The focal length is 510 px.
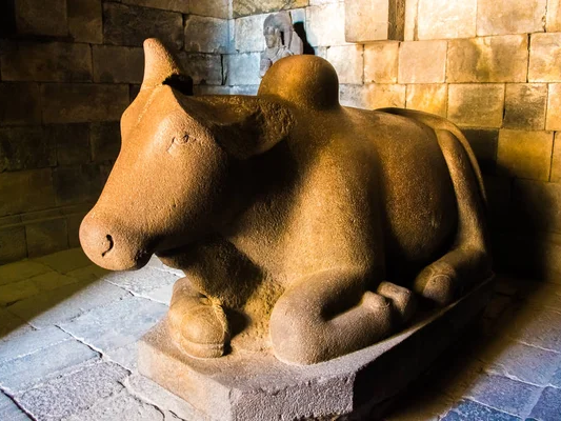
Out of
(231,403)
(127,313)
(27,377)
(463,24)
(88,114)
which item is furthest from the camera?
(88,114)

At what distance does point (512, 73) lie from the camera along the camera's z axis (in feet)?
11.0

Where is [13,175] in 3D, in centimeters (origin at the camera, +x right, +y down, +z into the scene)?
(-205, -27, 394)

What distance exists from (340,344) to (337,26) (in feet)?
11.4

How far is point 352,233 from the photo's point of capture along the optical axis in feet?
5.77

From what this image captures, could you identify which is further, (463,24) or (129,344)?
(463,24)

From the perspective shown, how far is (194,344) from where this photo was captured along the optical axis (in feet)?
5.64

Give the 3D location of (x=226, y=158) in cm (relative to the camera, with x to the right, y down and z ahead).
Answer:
(-16, -16, 156)

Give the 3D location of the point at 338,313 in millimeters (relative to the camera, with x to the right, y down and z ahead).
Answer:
(197, 348, 1716)

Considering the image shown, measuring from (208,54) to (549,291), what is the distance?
3.87 meters

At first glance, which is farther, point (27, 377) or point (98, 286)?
point (98, 286)

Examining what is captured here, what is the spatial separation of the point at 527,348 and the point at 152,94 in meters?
2.07

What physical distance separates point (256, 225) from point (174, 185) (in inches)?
13.9

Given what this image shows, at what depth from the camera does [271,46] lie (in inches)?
190

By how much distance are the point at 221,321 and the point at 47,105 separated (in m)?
3.07

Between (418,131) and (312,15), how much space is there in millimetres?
2783

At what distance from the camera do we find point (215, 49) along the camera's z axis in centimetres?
533

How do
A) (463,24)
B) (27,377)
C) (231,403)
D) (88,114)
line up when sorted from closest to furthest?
(231,403) → (27,377) → (463,24) → (88,114)

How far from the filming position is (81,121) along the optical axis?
14.0ft

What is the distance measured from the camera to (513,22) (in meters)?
3.29

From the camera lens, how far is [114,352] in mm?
2443

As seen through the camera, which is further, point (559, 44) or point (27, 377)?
point (559, 44)

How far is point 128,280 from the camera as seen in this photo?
3399mm
